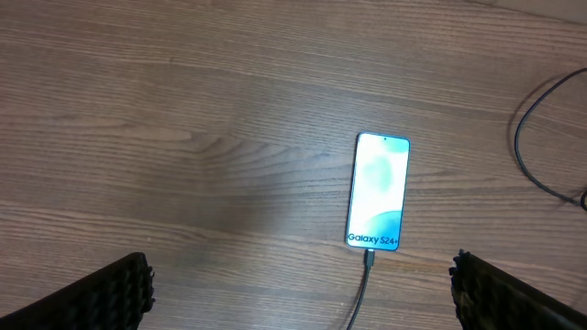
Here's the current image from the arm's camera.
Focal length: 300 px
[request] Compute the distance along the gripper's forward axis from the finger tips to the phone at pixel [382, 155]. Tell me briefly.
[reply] Approximately 12.0 inches.
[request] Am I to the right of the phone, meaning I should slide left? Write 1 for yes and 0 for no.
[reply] 0
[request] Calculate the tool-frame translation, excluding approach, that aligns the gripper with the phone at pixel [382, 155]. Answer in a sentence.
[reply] The gripper should go 4.8 inches right and 3.8 inches down.
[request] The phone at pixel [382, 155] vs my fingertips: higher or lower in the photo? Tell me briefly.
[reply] In the photo, the phone at pixel [382, 155] appears higher than the fingertips.
